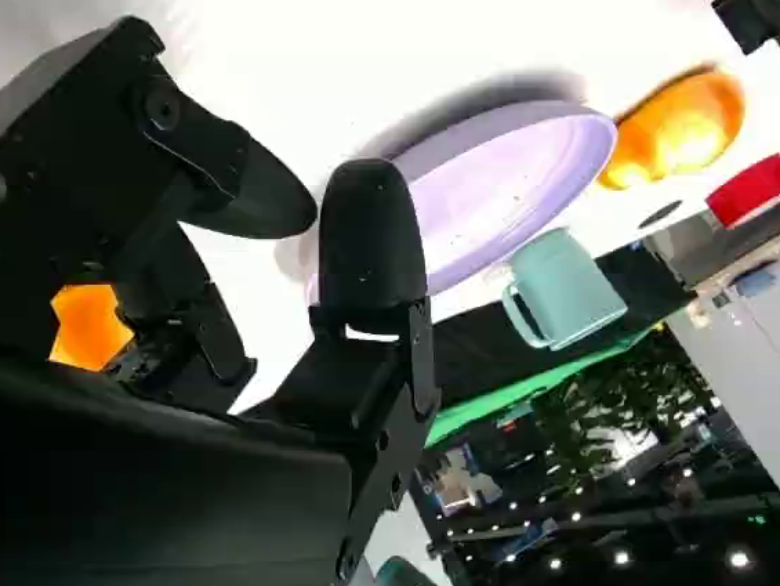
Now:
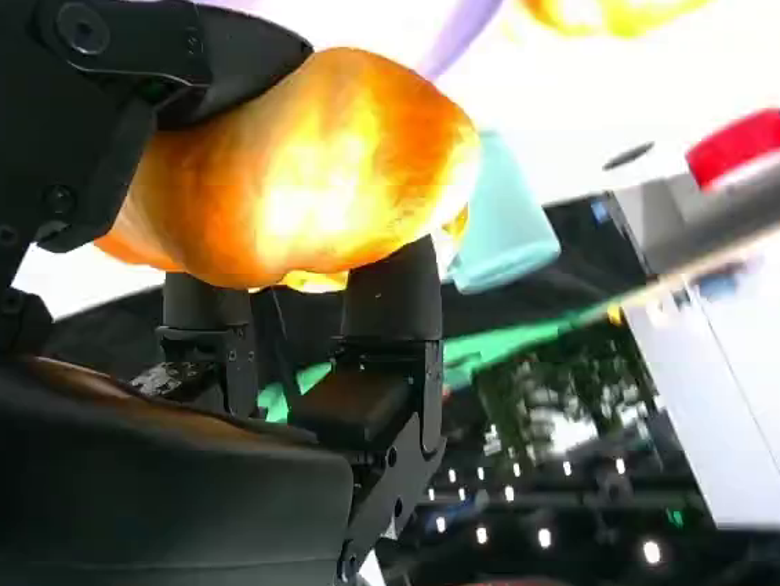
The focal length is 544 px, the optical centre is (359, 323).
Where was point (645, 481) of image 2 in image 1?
[717, 486]
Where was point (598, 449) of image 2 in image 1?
[661, 459]
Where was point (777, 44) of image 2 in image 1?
[768, 126]
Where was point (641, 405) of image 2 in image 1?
[698, 408]
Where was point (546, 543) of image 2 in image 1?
[624, 565]
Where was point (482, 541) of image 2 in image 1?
[555, 568]
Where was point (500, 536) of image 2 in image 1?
[574, 563]
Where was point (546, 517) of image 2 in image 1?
[618, 537]
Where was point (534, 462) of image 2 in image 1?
[596, 479]
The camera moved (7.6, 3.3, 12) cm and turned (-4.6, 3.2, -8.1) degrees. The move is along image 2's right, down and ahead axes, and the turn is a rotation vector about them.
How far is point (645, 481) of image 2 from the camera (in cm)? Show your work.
Match in image 1: (717, 486)
Lens distortion: small
Corrected for the turn = (717, 486) rotated by (4.6, -3.2, 8.1) degrees = (646, 479)
Shift in y = 479 - 481 = -2 px, too small to triangulate
Depth ≈ 333.7 cm
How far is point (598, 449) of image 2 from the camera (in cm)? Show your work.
Match in image 1: (661, 459)
Lens distortion: small
Corrected for the turn = (661, 459) rotated by (4.6, -3.2, 8.1) degrees = (599, 447)
Shift in y = 447 - 449 = -2 px, too small to triangulate
Depth ≈ 351.6 cm
